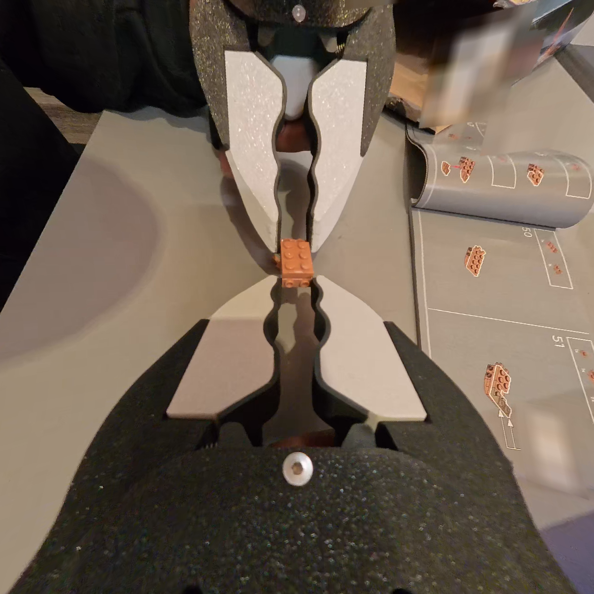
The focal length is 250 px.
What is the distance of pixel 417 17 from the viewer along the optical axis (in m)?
0.369

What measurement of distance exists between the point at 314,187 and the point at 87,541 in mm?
140

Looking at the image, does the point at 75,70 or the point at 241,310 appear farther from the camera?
the point at 75,70

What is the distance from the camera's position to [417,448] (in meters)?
0.057

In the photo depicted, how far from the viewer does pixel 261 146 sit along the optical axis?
4.84 inches

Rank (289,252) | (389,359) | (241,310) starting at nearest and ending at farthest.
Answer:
(389,359)
(241,310)
(289,252)

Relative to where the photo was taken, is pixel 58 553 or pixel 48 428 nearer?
pixel 58 553

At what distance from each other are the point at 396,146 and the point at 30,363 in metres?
0.340

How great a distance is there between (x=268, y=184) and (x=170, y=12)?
18.2 centimetres

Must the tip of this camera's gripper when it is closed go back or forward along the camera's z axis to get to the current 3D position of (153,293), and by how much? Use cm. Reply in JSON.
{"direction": "forward", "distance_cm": 2.7}

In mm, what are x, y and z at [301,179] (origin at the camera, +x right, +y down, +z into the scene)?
(4, -106, 225)

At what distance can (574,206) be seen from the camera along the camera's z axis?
0.190 meters

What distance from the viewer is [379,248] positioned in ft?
0.653

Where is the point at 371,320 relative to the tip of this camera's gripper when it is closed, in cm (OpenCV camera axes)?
(2.9, 1.8, -4.8)

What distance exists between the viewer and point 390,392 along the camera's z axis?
2.73 inches

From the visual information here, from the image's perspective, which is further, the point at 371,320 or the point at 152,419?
the point at 371,320

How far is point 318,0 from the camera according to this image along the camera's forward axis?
0.356ft

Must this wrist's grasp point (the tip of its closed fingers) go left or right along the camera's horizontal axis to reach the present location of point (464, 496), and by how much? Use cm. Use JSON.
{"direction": "right", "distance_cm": 3.1}

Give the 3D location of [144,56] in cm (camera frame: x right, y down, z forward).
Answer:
(-12.7, -20.1, 20.8)

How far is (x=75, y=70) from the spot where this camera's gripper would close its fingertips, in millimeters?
279

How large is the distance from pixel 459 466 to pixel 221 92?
0.162 m

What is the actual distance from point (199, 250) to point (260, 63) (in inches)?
4.62

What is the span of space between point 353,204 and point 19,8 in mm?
295

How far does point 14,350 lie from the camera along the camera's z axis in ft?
0.491

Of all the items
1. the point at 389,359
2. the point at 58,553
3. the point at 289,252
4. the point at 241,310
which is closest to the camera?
the point at 58,553

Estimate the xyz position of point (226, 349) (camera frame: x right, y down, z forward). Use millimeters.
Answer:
(-23, 17, 82)

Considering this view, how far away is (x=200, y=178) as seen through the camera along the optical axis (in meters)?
0.218
